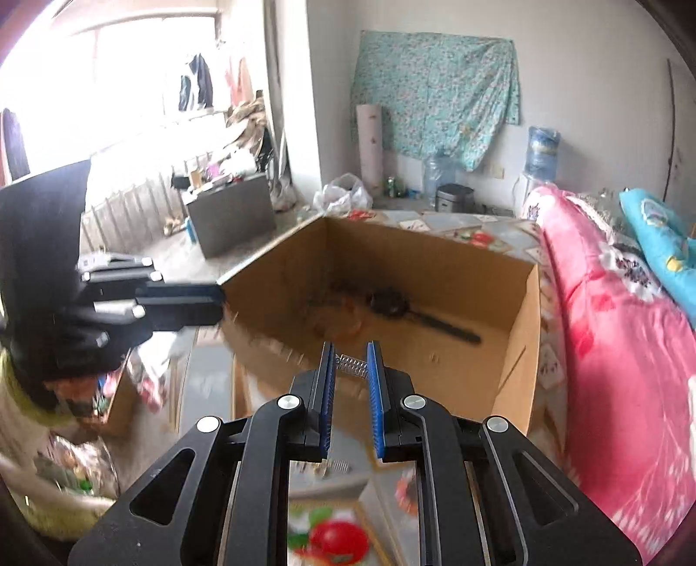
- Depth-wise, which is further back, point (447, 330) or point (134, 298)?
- My answer is point (447, 330).
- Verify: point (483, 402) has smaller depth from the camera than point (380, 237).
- Yes
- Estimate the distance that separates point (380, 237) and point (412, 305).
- Roughly 4.3 inches.
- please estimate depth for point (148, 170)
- The camera is 66.4 inches from point (148, 170).
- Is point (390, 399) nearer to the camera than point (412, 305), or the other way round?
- The closer one is point (390, 399).
